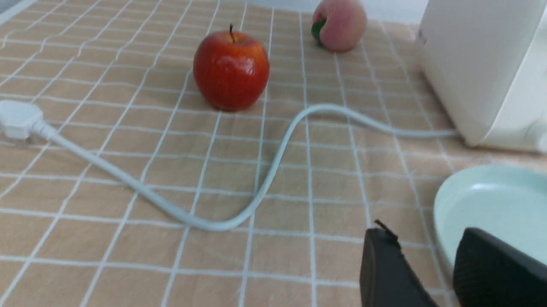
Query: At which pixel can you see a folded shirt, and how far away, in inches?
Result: I don't see any folded shirt in this image.
Query: Give a pixel on the plug, and its distance along the optical axis in inches.
Result: column 17, row 119, 12.8 inches
Query: distance from the point at column 516, row 260 to the point at column 196, row 96? Give it in inches.
Result: Around 14.8 inches
